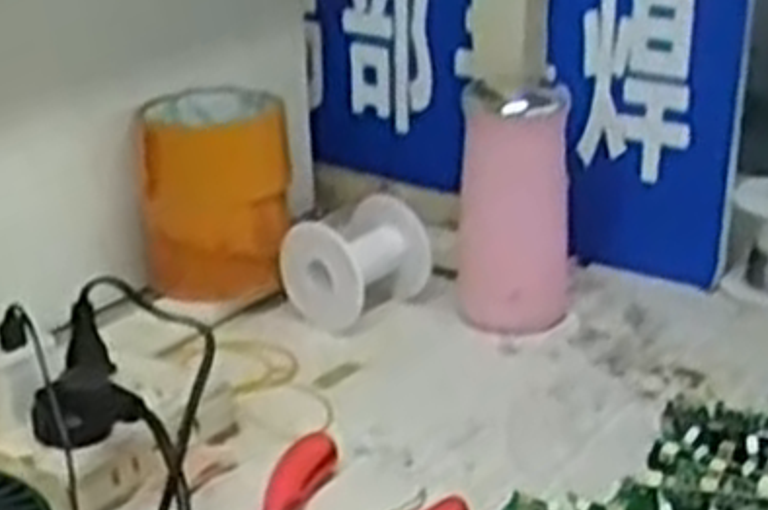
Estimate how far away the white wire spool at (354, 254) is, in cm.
83.0
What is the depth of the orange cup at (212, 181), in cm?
82.4
